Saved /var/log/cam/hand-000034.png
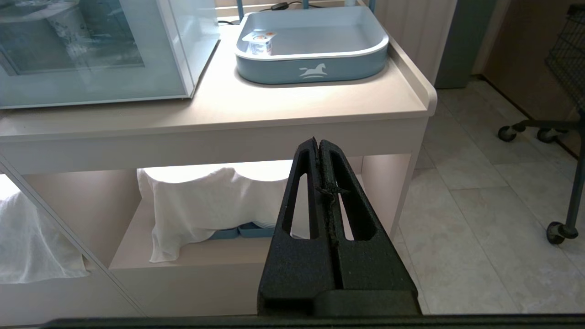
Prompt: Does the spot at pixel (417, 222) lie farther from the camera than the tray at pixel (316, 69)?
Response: Yes.

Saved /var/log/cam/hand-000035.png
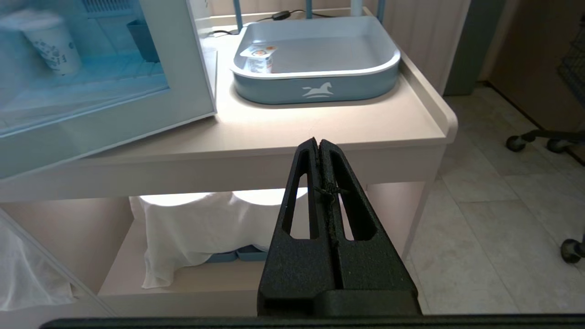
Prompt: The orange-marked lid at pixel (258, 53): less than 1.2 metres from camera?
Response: Yes.

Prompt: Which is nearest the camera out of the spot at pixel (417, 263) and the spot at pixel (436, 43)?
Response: The spot at pixel (436, 43).

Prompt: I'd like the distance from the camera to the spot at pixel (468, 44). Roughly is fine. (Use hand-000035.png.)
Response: Maybe 2.0 metres.

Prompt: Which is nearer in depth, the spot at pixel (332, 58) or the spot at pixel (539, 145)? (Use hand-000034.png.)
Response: The spot at pixel (332, 58), it seems.

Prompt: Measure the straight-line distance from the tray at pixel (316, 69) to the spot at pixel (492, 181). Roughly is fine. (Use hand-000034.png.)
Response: They're about 1.4 metres apart.

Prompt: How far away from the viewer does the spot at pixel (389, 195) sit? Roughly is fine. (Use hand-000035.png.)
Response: The camera is 0.8 metres from the spot at pixel (389, 195).

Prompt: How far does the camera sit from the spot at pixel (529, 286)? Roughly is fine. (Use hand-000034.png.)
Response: I'd estimate 1.2 metres.

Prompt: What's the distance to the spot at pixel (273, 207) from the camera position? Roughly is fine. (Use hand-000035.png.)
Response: Approximately 0.7 metres.

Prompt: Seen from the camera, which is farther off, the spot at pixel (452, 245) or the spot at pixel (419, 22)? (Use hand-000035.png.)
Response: The spot at pixel (452, 245) is farther.

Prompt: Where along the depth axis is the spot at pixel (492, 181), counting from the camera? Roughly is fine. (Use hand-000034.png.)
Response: Roughly 1.5 metres from the viewpoint.

